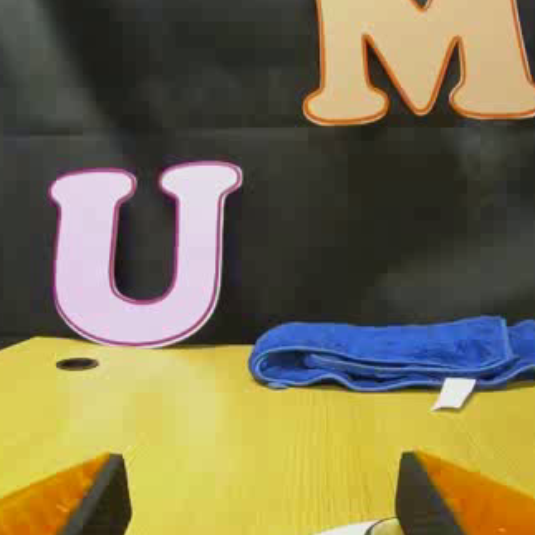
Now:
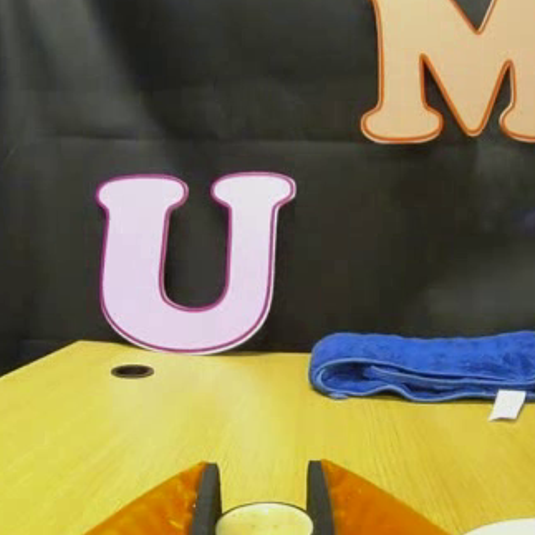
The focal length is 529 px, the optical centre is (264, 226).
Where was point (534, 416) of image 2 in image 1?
[481, 405]
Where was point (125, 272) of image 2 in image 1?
[76, 266]
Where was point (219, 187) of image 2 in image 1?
[167, 178]
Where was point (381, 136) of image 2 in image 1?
[324, 118]
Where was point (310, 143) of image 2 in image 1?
[256, 130]
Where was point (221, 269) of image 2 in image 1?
[169, 260]
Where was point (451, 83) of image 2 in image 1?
[396, 62]
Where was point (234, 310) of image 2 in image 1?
[182, 302]
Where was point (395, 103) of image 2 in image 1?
[337, 84]
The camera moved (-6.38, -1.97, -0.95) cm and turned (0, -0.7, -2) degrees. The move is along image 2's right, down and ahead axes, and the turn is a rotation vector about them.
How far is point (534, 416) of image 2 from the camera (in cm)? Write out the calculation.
Same point in image 1: (481, 405)
Lens distortion: too large to triangulate
Depth ≈ 43.9 cm
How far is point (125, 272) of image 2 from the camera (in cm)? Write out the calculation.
Same point in image 1: (76, 266)
Lens distortion: too large to triangulate
Depth ≈ 74.3 cm
